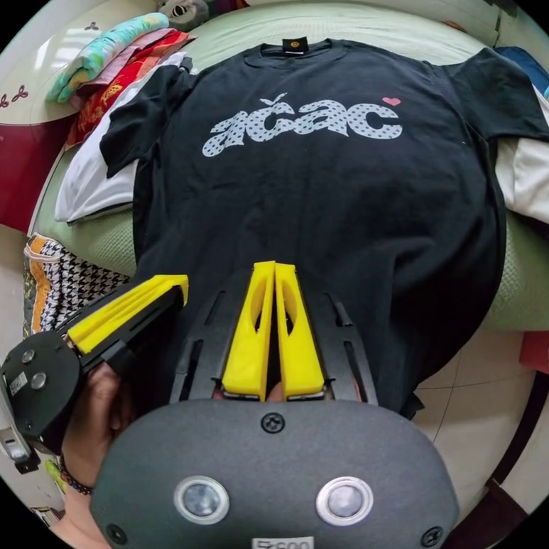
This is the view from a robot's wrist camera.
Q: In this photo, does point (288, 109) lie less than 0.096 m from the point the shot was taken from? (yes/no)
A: No.
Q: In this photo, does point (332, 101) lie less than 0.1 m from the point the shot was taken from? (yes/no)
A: No.
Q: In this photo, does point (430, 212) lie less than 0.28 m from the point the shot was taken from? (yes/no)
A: Yes.
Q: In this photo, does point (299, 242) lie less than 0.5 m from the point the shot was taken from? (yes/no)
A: Yes.
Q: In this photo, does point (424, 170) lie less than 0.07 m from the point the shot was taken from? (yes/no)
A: No.
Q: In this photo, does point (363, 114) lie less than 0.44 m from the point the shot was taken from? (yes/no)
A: Yes.
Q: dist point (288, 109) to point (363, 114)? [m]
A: 0.104 m.
